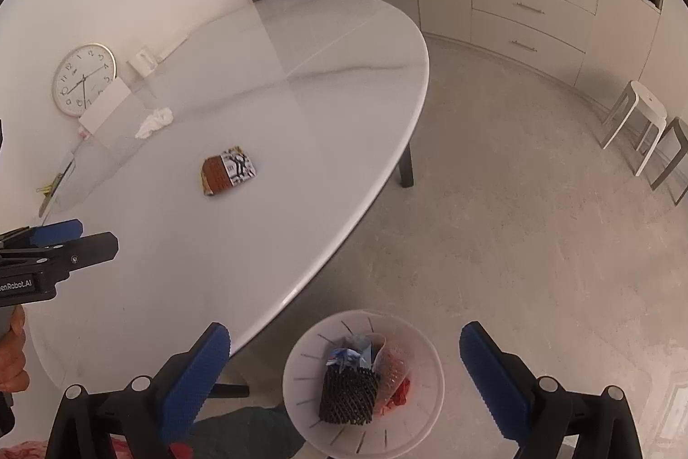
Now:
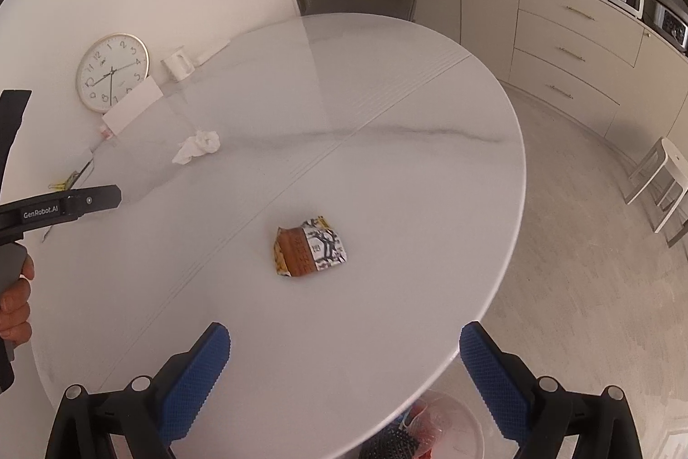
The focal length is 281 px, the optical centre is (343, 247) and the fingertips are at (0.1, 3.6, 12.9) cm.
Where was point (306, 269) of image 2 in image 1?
[223, 185]
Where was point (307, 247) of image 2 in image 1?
[223, 168]
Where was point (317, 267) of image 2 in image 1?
[232, 183]
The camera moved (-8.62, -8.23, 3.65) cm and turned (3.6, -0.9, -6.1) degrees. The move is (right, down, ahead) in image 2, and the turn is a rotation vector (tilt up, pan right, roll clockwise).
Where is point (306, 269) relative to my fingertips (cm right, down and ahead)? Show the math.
Same point in image 1: (223, 185)
Lens distortion: too large to triangulate
Depth: about 25.1 cm
Right of the camera = (x - centre x) * depth / focal length = (306 - 343) * 25.1 / 281 = -3.3 cm
Down from the camera = (y - centre y) * depth / focal length = (269 - 247) * 25.1 / 281 = 2.0 cm
Offset = (right, down, depth) - fingertips = (-3.3, 2.0, 25.1) - (0.1, 3.6, 12.9) = (-3.4, -1.6, 12.2) cm
Would closing now pinch that exact spot? no
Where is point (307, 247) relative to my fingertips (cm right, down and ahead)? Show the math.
Same point in image 1: (223, 168)
Lens distortion: too large to triangulate
Depth: about 25.0 cm
Right of the camera = (x - centre x) * depth / focal length = (307 - 343) * 25.0 / 281 = -3.2 cm
Down from the camera = (y - centre y) * depth / focal length = (247 - 247) * 25.0 / 281 = 0.0 cm
Offset = (right, down, depth) - fingertips = (-3.2, 0.0, 25.0) - (0.1, 3.6, 12.9) = (-3.3, -3.6, 12.1) cm
Would closing now pinch that exact spot? no
